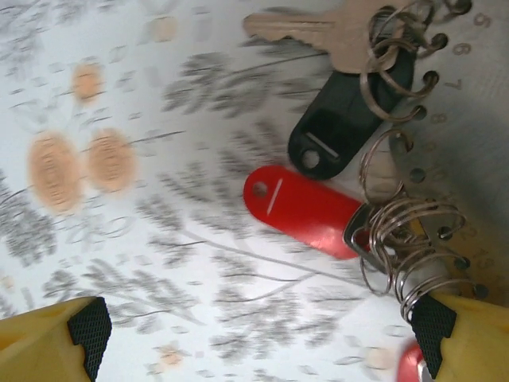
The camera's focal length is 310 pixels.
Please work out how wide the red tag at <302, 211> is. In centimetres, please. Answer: 2.2 centimetres
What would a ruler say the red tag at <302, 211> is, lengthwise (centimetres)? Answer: 4.0 centimetres
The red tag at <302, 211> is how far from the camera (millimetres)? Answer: 109 millimetres
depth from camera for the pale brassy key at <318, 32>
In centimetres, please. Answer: 10.0 centimetres
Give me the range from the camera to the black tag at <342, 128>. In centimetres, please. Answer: 9.8 centimetres
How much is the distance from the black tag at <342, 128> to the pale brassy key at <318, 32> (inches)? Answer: 1.3 inches
